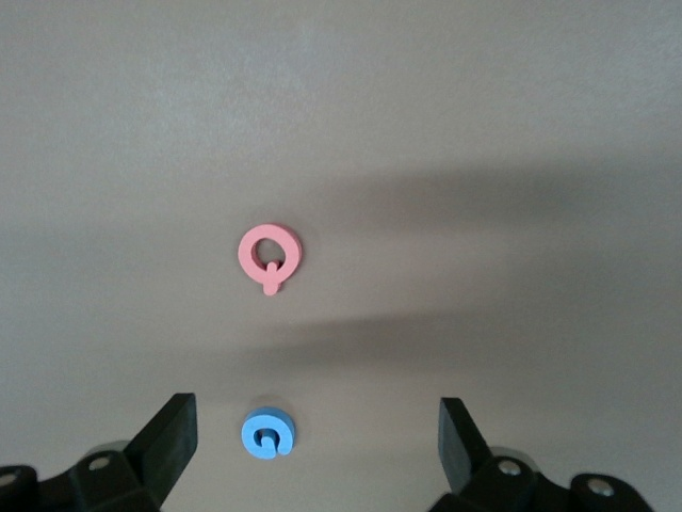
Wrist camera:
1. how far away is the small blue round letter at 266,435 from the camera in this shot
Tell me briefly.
Somewhere near 25.2 cm.
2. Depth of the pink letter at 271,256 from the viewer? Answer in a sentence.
It's about 22.7 cm away.
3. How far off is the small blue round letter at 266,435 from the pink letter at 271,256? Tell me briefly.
11.2 cm
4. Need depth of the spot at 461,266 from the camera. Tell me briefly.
22.4 cm, roughly.
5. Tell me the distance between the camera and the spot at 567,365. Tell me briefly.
Maybe 23.6 cm.
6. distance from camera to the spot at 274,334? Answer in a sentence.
The depth is 24.0 cm.
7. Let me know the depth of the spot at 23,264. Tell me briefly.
23.6 cm or so.
